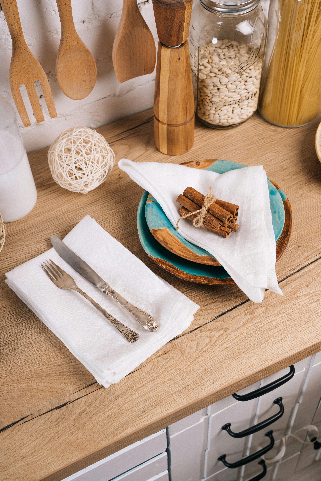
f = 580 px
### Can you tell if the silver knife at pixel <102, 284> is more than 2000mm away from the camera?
no

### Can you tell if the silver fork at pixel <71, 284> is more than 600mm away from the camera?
yes

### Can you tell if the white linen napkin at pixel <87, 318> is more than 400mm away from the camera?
yes

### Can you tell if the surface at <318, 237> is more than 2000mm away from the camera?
no

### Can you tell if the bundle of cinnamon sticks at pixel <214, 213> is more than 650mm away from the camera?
yes

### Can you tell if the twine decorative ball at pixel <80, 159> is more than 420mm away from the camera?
yes

